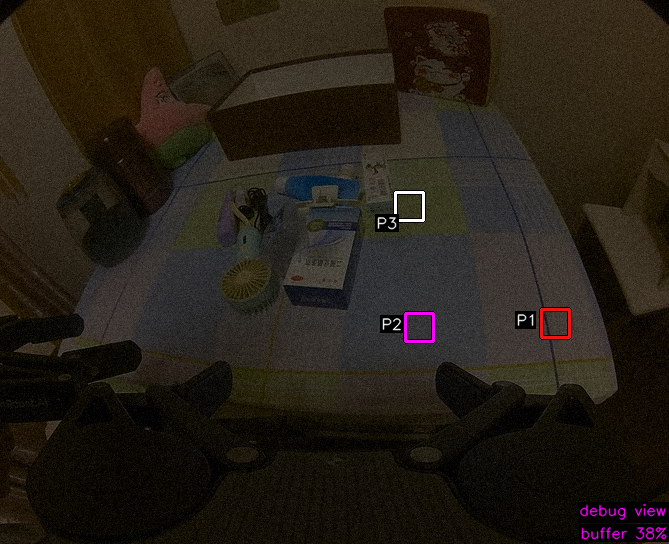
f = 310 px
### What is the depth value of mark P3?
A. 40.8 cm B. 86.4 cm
A.

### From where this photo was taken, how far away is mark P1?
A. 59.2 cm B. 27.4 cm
B.

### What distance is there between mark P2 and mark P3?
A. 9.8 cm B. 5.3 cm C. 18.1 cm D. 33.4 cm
C.

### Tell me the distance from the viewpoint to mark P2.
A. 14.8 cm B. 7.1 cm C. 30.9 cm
C.

